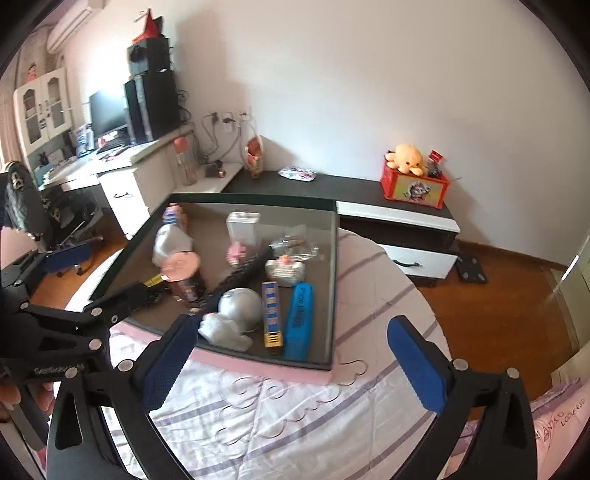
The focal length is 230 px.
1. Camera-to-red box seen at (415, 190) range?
Maybe 96.3 cm.
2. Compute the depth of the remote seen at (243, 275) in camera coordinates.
The depth is 25.5 cm.
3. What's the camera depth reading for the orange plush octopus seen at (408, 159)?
The depth is 88.4 cm.
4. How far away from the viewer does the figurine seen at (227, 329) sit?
That's 18.4 cm.
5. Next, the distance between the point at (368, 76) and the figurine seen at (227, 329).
Roughly 119.8 cm.
